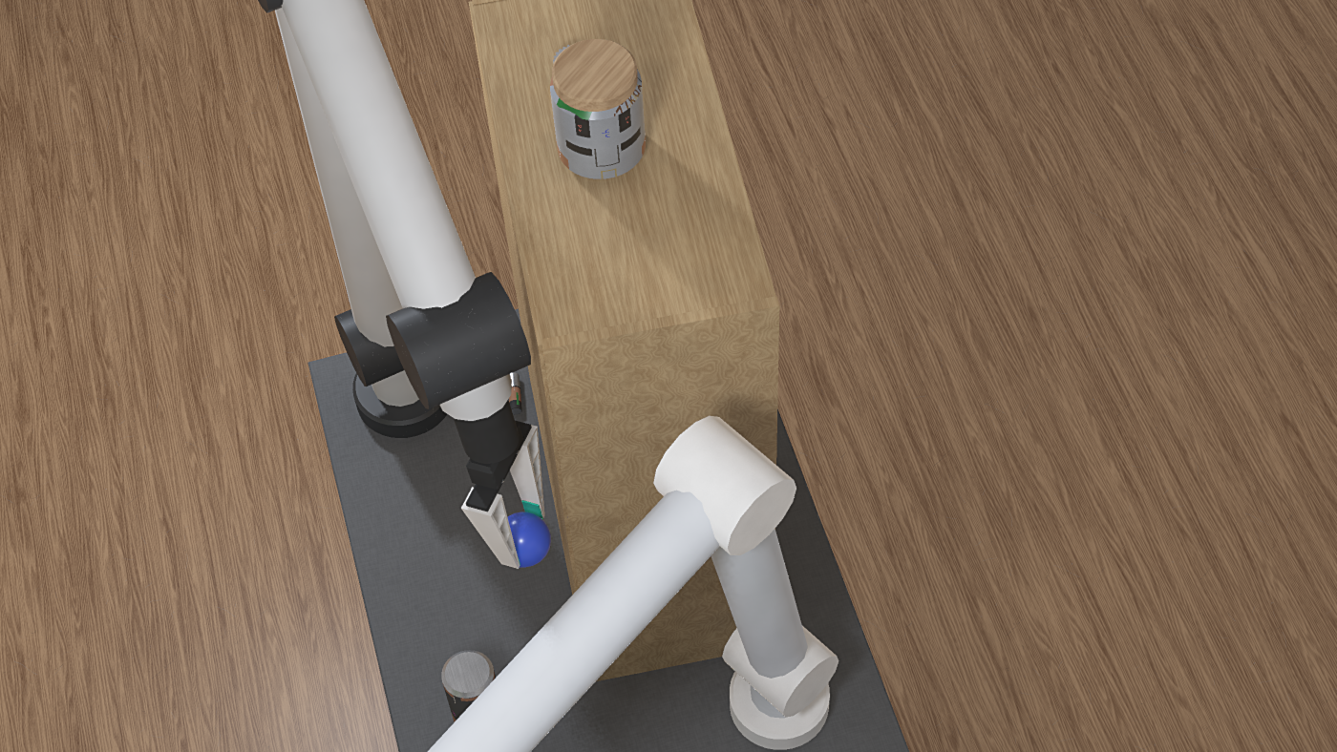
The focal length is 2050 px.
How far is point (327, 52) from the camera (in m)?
1.712
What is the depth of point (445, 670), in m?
2.066
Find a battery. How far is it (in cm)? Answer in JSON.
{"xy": [516, 394], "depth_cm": 239.1}
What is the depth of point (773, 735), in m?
2.123
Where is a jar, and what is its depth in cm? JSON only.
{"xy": [598, 109], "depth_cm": 169.3}
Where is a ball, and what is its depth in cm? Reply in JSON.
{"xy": [529, 537], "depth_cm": 195.7}
